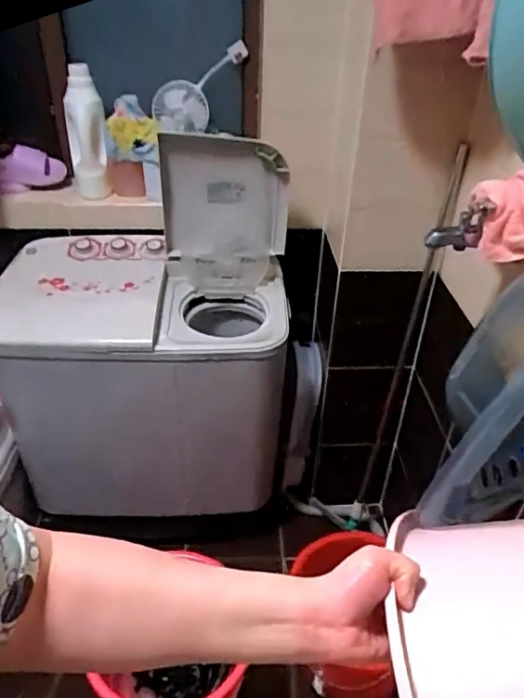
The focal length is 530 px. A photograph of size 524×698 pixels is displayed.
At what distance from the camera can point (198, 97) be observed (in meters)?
1.704

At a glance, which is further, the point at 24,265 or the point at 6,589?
the point at 24,265

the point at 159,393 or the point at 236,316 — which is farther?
the point at 236,316

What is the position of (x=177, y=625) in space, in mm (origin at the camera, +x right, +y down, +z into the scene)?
(-62, 203, 393)

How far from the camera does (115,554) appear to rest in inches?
16.48

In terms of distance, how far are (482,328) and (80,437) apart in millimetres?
1161

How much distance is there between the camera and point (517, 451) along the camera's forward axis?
2.044ft

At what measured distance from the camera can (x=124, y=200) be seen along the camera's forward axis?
1.577 meters

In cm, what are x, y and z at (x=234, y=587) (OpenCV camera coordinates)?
(-2.1, 18.4, 41.2)

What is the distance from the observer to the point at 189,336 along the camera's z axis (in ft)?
4.467

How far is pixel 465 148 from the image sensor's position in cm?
113.7

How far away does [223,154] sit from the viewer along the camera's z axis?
1.307 metres

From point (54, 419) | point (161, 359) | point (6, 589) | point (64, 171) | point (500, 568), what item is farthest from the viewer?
point (64, 171)

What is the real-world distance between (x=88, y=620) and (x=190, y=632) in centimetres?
7.4

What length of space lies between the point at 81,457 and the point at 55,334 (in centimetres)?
35.9

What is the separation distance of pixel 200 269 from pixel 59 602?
1164 millimetres

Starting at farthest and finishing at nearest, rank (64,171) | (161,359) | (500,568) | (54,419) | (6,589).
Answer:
(64,171)
(54,419)
(161,359)
(500,568)
(6,589)

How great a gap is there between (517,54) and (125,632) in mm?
510

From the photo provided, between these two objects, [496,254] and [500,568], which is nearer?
[500,568]

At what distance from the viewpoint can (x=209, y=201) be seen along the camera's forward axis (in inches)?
57.87

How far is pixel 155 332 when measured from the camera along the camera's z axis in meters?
1.320

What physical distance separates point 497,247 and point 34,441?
4.004 feet

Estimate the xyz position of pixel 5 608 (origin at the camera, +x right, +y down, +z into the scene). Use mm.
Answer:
(-169, 171, 352)
